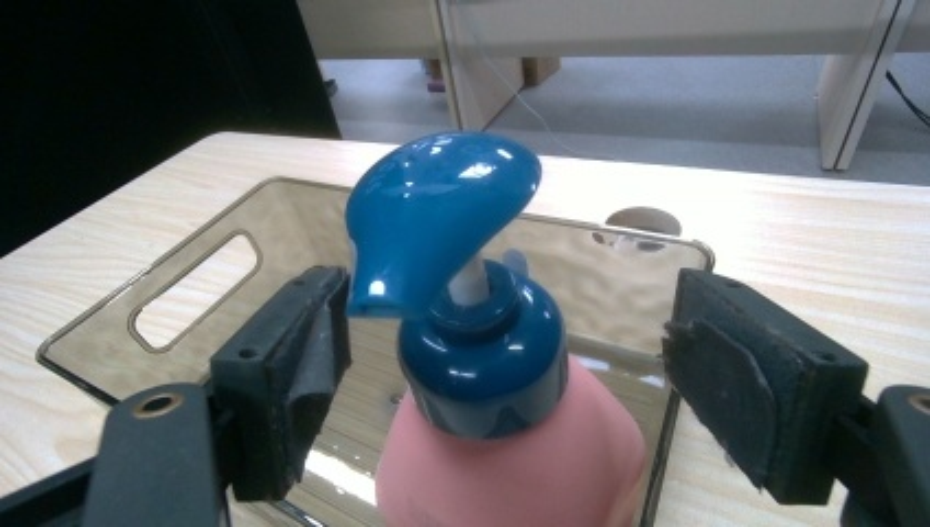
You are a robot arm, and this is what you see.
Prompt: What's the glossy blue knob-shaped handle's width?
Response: 1.8 cm

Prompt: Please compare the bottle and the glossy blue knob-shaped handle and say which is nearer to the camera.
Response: The glossy blue knob-shaped handle

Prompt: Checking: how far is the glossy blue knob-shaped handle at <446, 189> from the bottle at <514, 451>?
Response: 6.9 cm

